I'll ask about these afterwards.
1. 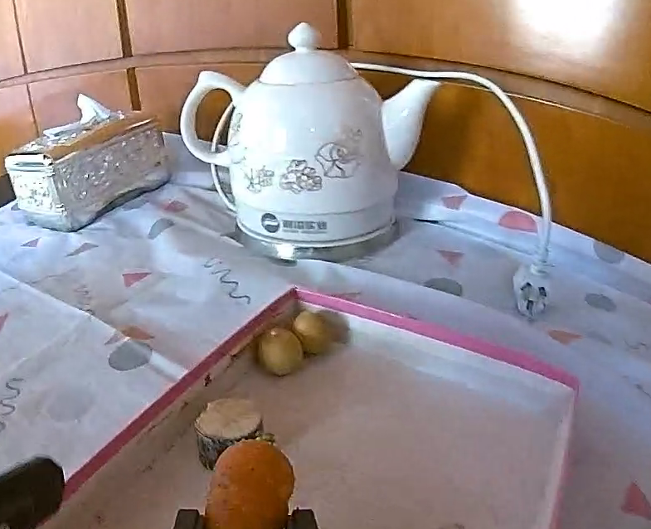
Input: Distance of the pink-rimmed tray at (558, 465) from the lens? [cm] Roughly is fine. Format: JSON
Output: {"estimate_cm": 21}
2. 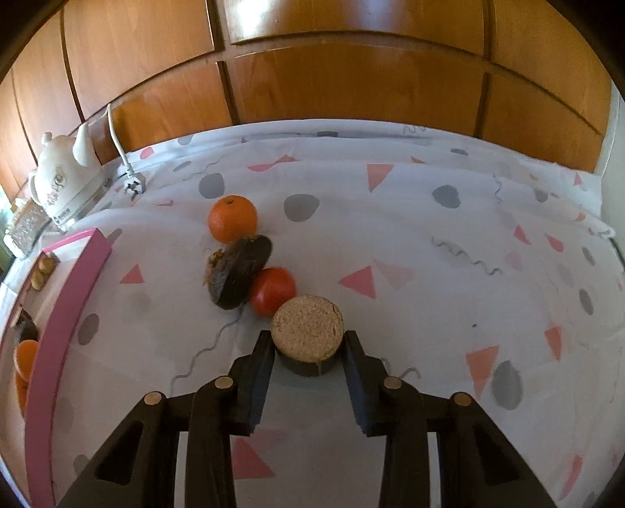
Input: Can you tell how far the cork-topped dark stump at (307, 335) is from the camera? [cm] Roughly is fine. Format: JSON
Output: {"estimate_cm": 11}
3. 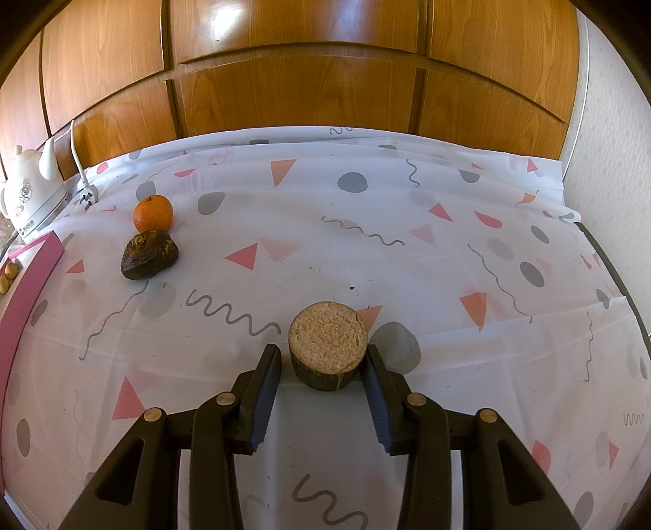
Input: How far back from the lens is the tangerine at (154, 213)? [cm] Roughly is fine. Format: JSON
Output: {"estimate_cm": 17}
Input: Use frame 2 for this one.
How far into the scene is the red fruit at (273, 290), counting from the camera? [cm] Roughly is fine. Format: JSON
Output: {"estimate_cm": 13}
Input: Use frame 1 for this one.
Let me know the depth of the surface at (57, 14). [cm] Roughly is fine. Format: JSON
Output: {"estimate_cm": 77}
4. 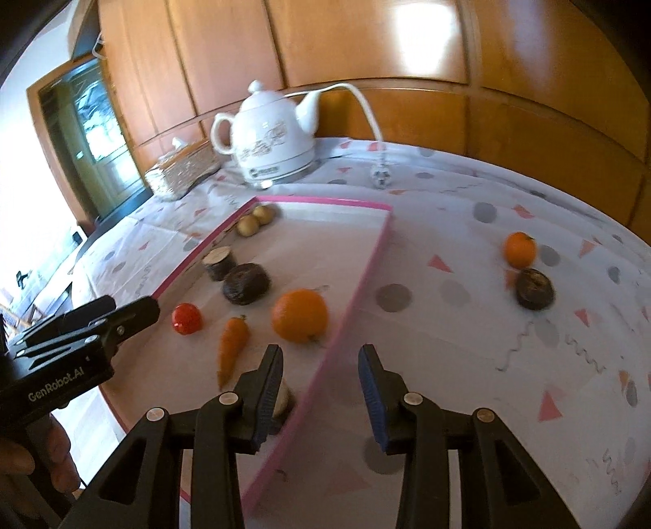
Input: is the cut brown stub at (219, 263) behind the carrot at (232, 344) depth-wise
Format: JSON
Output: {"estimate": true}
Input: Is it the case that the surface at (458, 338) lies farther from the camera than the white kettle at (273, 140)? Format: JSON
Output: {"estimate": false}
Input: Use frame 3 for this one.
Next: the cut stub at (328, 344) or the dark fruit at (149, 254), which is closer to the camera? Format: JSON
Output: {"estimate": "cut stub"}
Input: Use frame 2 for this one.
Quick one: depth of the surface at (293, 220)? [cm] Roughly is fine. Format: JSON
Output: {"estimate_cm": 19}
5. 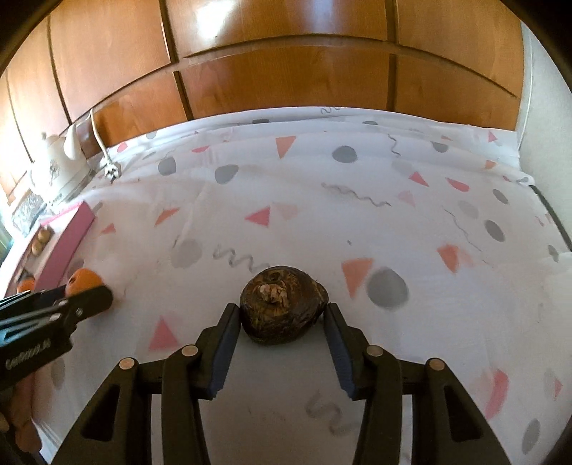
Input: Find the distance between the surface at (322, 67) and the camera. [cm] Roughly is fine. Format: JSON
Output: {"estimate_cm": 27}
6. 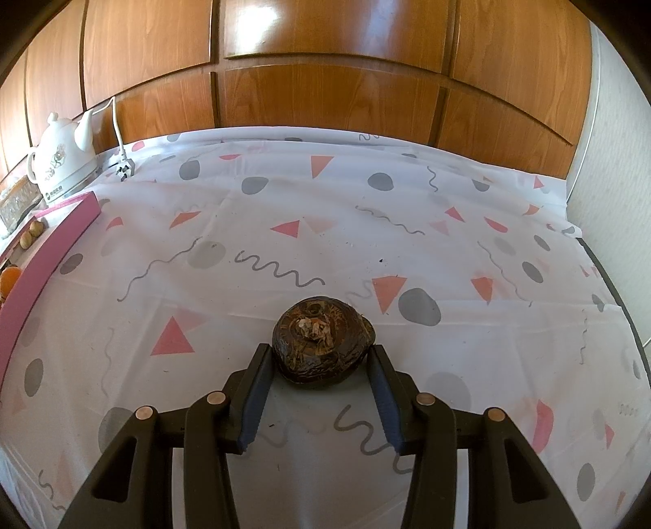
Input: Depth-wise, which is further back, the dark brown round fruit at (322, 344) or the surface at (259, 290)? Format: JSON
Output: {"estimate": "surface at (259, 290)"}
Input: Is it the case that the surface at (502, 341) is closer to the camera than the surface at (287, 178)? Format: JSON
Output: {"estimate": true}
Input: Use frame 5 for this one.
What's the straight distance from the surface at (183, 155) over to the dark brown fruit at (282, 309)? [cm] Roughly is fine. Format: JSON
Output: {"estimate_cm": 25}
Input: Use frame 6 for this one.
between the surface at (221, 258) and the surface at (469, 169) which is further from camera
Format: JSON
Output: {"estimate": "surface at (469, 169)"}
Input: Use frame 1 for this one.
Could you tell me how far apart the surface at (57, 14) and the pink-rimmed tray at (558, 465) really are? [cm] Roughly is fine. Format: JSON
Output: {"estimate_cm": 98}
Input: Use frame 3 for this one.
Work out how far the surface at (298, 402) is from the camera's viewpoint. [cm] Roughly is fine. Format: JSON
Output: {"estimate_cm": 11}
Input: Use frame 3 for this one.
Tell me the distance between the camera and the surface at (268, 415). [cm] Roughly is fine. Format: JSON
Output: {"estimate_cm": 8}
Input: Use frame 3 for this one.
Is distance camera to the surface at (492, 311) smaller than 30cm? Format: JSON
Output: {"estimate": true}
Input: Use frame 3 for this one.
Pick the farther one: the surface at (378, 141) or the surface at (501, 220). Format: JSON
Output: {"estimate": "surface at (378, 141)"}
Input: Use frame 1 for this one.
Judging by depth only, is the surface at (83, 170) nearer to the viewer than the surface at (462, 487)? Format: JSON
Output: {"estimate": false}
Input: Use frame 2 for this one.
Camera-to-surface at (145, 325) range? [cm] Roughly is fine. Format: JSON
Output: {"estimate_cm": 14}
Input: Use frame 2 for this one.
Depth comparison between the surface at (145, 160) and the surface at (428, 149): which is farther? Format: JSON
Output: {"estimate": "surface at (145, 160)"}
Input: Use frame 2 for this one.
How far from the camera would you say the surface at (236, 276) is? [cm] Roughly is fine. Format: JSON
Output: {"estimate_cm": 13}
